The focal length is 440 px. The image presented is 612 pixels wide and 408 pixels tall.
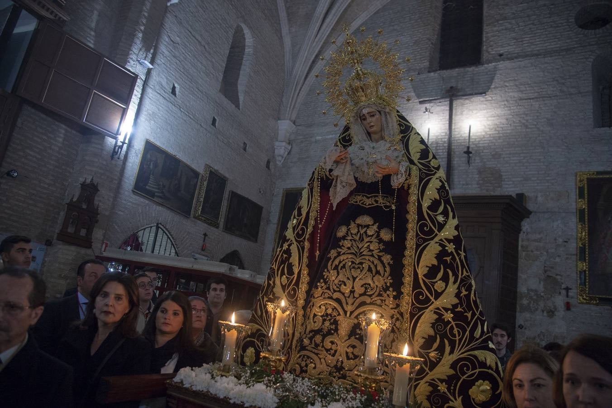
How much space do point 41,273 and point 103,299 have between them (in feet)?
20.0

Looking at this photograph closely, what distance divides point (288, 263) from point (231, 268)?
561 cm

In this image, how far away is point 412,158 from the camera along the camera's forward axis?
3451 millimetres

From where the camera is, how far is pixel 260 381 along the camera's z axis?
2.31m

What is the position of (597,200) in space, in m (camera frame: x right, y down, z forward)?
(6.14, -0.08, 9.33)

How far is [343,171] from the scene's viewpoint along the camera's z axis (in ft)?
11.3

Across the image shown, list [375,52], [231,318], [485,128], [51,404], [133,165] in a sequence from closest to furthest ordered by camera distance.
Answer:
[51,404]
[231,318]
[375,52]
[133,165]
[485,128]

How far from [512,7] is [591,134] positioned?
4.25 meters

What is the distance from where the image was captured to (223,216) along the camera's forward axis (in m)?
12.0

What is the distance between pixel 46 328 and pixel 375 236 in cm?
224

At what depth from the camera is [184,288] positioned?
8570 mm

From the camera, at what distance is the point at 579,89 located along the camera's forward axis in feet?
33.7

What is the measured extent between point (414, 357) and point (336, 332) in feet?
2.15

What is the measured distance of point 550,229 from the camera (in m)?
9.64

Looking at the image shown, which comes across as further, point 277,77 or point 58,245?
point 277,77

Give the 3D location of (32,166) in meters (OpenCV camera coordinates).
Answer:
(-4.72, -0.65, 7.65)

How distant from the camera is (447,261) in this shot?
2.95 m

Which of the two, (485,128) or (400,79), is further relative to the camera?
(485,128)

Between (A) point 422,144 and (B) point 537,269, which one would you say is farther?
(B) point 537,269

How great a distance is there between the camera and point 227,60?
12.9 metres

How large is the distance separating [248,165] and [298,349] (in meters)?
10.5

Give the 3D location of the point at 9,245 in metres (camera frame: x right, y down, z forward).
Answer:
(-2.66, 0.37, 3.97)

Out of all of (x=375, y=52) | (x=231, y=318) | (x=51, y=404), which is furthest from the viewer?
(x=375, y=52)
